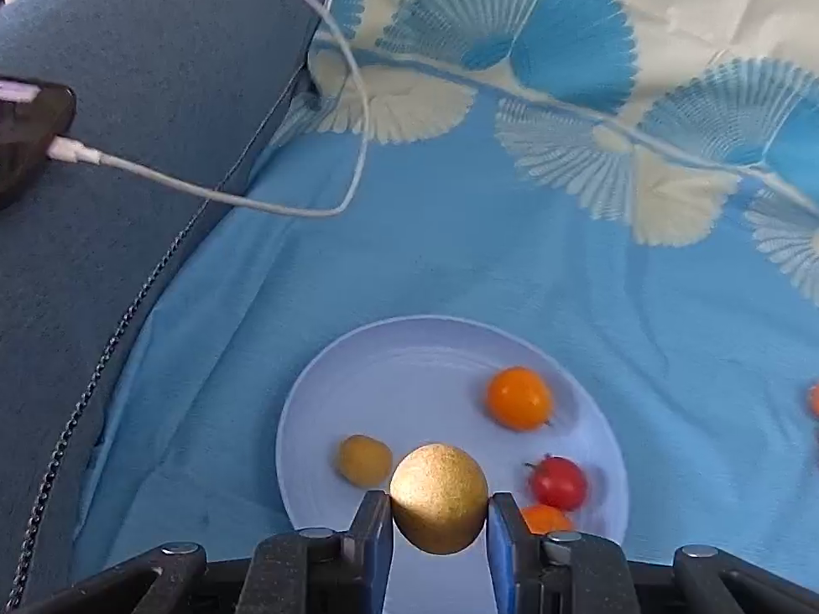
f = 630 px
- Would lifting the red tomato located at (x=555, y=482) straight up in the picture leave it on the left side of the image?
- no
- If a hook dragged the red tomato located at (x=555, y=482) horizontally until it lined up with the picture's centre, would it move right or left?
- left
